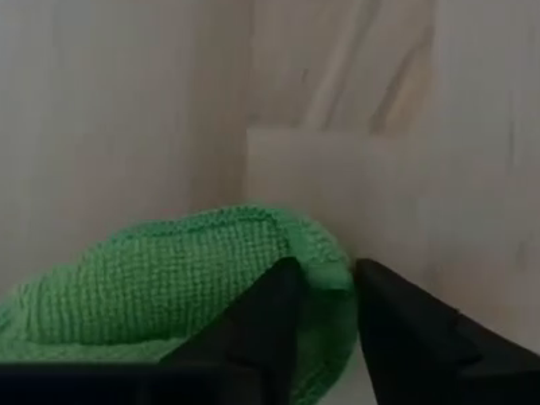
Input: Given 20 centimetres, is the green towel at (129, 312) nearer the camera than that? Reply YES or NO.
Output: YES
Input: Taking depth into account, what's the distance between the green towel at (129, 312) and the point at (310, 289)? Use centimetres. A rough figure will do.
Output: 4 centimetres
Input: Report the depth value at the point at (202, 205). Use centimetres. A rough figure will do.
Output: 10 centimetres
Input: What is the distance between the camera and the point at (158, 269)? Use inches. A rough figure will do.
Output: 4 inches
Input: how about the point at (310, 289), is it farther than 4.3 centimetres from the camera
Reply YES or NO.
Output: YES
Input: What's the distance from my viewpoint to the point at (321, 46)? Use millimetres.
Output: 104 millimetres
